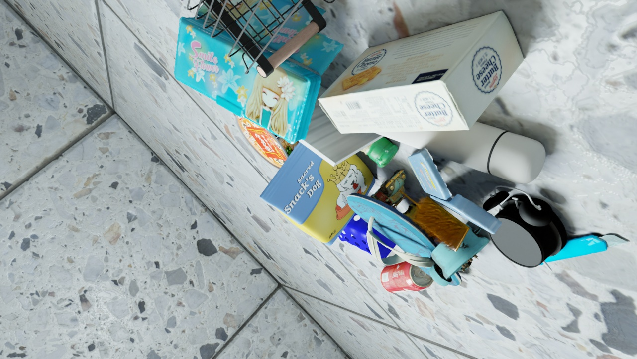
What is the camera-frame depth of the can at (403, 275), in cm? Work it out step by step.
Opposite edges: (380, 281), (432, 278)
Real size parallel to the image plane ≈ 11.2 cm
Size in pixels = √((432 − 380)² + (281 − 278)²) = 52 px
Focal length ≈ 460 px
Distance = focal length × real size ÷ size in pixels = 460 × 11.2 ÷ 52 = 99.1 cm
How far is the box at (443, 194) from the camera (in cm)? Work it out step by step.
Opposite edges: (411, 154), (493, 234)
Real size parallel to the image plane ≈ 14.9 cm
Size in pixels = √((493 − 411)² + (234 − 154)²) = 115 px
Distance = focal length × real size ÷ size in pixels = 460 × 14.9 ÷ 115 = 59.6 cm
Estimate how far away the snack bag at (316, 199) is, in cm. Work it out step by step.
Opposite edges: (358, 156), (303, 232)
Real size parallel to the image plane ≈ 15.8 cm
Size in pixels = √((358 − 303)² + (232 − 156)²) = 94 px
Distance = focal length × real size ÷ size in pixels = 460 × 15.8 ÷ 94 = 77.3 cm
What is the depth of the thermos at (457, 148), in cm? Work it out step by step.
Opposite edges: (387, 133), (533, 180)
Real size parallel to the image plane ≈ 18.6 cm
Size in pixels = √((533 − 387)² + (180 − 133)²) = 153 px
Distance = focal length × real size ÷ size in pixels = 460 × 18.6 ÷ 153 = 55.9 cm
